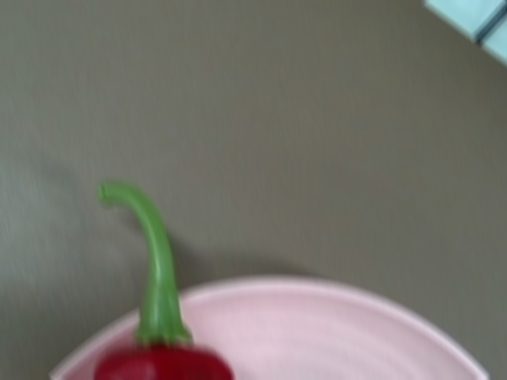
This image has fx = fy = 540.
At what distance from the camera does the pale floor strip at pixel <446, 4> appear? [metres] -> I'd say 0.259 m.
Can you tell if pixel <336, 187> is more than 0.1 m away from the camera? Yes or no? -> yes
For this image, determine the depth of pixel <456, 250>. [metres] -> Around 0.227 m.
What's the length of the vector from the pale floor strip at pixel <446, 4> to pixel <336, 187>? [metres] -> The distance is about 0.105 m.
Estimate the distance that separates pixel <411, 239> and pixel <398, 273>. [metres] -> Roughly 0.015 m.
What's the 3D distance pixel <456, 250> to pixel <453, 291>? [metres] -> 0.017 m
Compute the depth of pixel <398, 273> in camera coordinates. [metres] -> 0.219 m, roughly.
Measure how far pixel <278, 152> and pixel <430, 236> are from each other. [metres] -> The distance is about 0.071 m.
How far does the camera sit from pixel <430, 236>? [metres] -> Looks like 0.225 m.
